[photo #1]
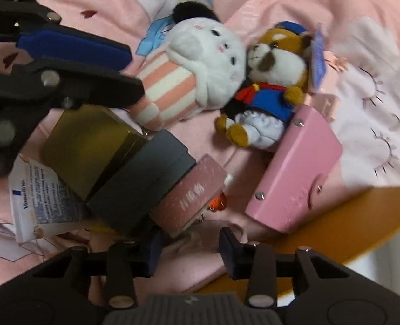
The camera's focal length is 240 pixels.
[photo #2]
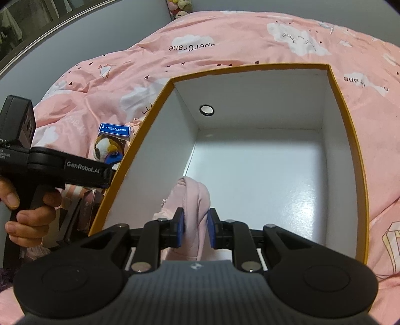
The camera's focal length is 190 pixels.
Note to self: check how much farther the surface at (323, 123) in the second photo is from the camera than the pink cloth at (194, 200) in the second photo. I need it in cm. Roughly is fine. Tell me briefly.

Around 8 centimetres, I think.

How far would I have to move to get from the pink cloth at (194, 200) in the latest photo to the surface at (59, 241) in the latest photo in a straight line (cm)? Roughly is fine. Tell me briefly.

About 19 centimetres, straight-line.

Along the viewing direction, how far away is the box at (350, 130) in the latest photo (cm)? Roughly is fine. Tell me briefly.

Around 11 centimetres.

